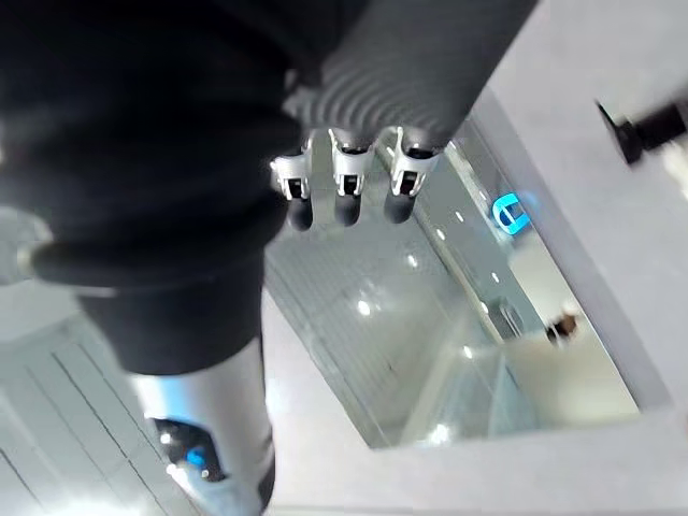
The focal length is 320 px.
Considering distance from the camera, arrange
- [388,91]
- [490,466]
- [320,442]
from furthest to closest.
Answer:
[320,442] > [490,466] > [388,91]

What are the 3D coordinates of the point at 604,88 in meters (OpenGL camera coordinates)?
(0.352, 0.236, -0.418)

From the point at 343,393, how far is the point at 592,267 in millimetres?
685

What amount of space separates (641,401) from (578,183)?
38.3cm

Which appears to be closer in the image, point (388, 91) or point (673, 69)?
point (388, 91)

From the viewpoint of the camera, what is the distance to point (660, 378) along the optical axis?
19.80 inches

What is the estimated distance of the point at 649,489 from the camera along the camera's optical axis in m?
0.574

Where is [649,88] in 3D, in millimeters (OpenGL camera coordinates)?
(395, 226, -396)

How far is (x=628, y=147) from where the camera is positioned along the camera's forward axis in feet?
1.324

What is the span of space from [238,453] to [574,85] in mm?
575

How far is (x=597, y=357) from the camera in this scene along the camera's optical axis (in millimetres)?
541

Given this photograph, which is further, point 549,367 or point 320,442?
point 320,442

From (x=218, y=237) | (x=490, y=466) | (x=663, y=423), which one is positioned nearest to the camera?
(x=218, y=237)

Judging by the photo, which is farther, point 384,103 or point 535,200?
point 535,200

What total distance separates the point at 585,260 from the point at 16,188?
628 millimetres

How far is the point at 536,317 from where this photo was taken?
1.869 feet

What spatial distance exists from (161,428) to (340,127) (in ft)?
0.243

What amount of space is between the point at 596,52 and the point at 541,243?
0.863ft

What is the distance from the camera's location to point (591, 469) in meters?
0.623

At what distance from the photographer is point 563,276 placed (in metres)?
0.523

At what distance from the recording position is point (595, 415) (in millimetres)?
580

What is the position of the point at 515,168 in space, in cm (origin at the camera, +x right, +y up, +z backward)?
(28.1, 15.8, -50.5)

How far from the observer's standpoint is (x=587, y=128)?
1.450 ft
